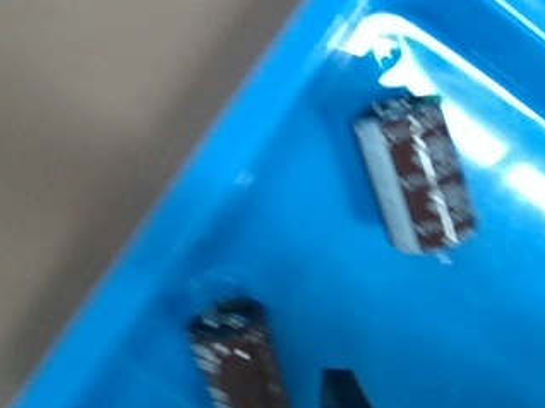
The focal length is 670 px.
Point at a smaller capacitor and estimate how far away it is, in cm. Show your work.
Pixel: (407, 146)
Edge pixels: (393, 100), (440, 249)
Size in pixels = sqrt((440 - 393)^2 + (249 - 100)^2) = 156 px
Real size ≈ 5.0 cm
Depth = focal length * real size / size in pixels = 670 * 5.0 / 156 = 21.5 cm
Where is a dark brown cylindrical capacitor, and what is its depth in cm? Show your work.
Pixel: (232, 340)
Edge pixels: (212, 403), (282, 384)
Size in pixels = sqrt((282 - 212)^2 + (403 - 384)^2) = 73 px
Real size ≈ 2.5 cm
Depth = focal length * real size / size in pixels = 670 * 2.5 / 73 = 22.9 cm
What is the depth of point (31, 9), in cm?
22.6
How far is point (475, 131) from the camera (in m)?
0.230
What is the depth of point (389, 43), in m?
0.224
